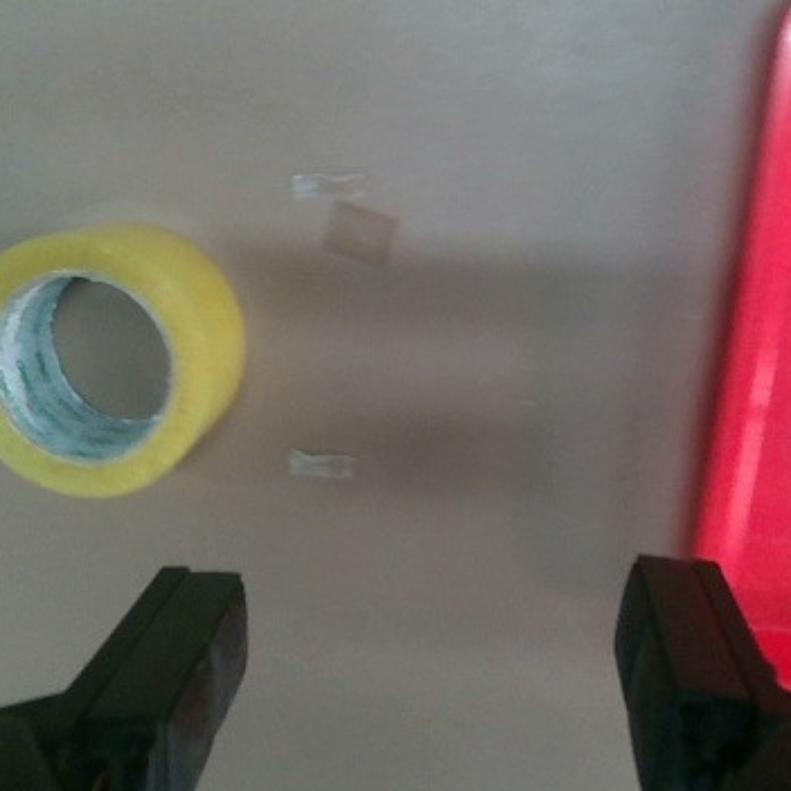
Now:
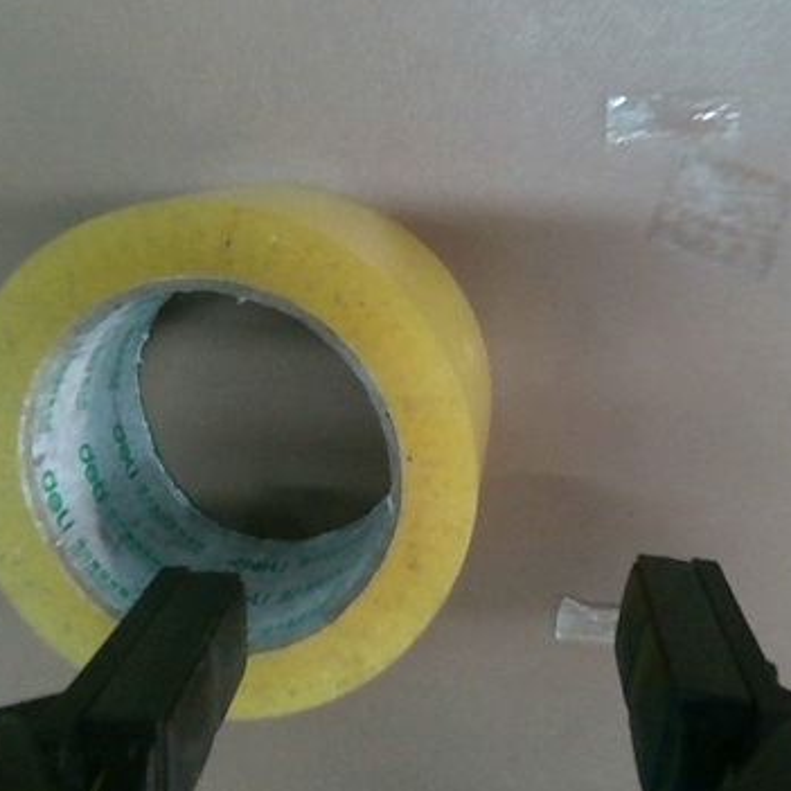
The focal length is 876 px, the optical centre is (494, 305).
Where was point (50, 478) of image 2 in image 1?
[0, 373]
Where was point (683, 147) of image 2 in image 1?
[335, 201]
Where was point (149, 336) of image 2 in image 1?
[56, 305]
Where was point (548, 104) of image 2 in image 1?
[263, 179]
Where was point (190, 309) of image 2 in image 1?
[77, 290]
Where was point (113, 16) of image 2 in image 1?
[32, 134]
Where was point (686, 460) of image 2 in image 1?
[351, 369]
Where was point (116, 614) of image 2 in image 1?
[33, 440]
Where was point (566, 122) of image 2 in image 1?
[273, 188]
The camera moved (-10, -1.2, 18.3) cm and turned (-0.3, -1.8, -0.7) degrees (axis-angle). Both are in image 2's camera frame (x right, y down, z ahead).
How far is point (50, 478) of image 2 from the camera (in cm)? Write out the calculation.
Same point in image 1: (0, 373)
Lens distortion: small
With the camera's turn undone = (0, 373) rotated by (0.3, 1.8, 0.7) degrees = (35, 362)
Shift in y = 362 − 478 = -116 px
Pixels from centre = 362 − 305 = 57 px
Depth = (focal length × move down − pixels from centre × move ahead) ÷ shift = (876 × (-1.2) − 57 × 18.3) ÷ (-116) = (-1051.2 − 1043.1) ÷ (-116) = -2094.3 ÷ (-116) = 18.1 cm
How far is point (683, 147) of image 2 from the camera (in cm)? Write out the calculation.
Same point in image 1: (335, 201)
Lens distortion: small
With the camera's turn undone = (335, 201) rotated by (0.3, 1.8, 0.7) degrees = (364, 195)
Shift in x = 364 − 683 = -319 px
Pixels from centre = 364 − 494 = -130 px
Depth = (focal length × move right − pixels from centre × move ahead) ÷ shift = (876 × (-10) − (-130) × 18.3) ÷ (-319) = (-8760 − (-2379)) ÷ (-319) = -6381 ÷ (-319) = 20.0 cm
